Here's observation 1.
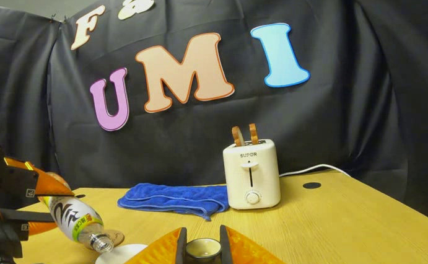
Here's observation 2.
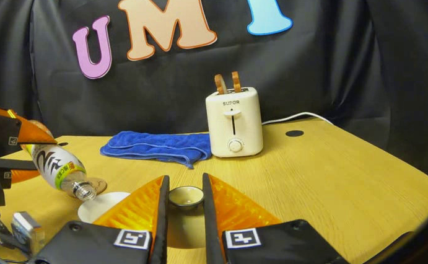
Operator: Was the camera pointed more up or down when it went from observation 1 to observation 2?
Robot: down
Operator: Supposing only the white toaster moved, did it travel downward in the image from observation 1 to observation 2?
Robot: no
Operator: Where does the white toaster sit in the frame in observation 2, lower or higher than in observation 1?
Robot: higher
